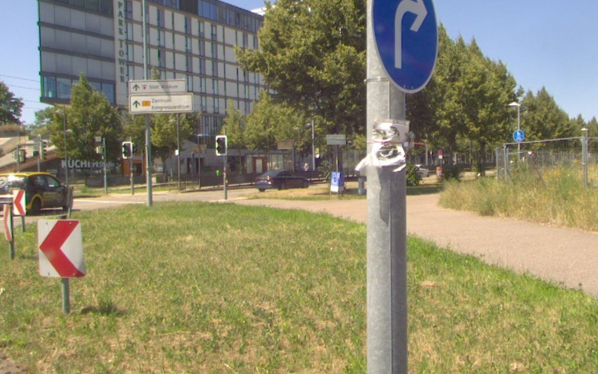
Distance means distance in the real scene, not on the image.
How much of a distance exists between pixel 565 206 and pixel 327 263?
7.34 m

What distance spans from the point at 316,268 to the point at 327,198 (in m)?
18.9

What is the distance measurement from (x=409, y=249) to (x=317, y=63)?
20187mm

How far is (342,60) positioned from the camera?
27.3 m

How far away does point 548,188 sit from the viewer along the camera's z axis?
15496 millimetres

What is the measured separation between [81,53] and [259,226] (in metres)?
68.2

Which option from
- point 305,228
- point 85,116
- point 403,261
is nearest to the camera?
point 403,261

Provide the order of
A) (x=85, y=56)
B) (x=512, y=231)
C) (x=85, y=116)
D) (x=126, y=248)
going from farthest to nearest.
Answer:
(x=85, y=56) > (x=85, y=116) > (x=512, y=231) > (x=126, y=248)

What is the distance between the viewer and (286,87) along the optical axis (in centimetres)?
2900

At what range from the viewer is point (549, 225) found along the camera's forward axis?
41.0 ft

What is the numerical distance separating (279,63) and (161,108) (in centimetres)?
787

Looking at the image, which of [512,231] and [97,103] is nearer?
[512,231]

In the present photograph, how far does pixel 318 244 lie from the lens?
966cm

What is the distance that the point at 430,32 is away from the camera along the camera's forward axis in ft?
8.82

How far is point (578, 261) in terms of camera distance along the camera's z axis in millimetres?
8097

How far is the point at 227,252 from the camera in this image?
30.7 ft

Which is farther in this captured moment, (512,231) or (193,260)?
(512,231)

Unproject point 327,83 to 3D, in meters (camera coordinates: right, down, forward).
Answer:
(1.40, -4.73, 26.45)

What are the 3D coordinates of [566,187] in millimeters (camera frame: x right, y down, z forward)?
(6530, 8, 13336)

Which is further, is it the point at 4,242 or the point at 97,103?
the point at 97,103

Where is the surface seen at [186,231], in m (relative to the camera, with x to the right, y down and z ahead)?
(-2.44, 0.93, 12.42)

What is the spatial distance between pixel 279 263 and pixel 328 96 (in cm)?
2155

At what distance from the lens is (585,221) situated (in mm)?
11473
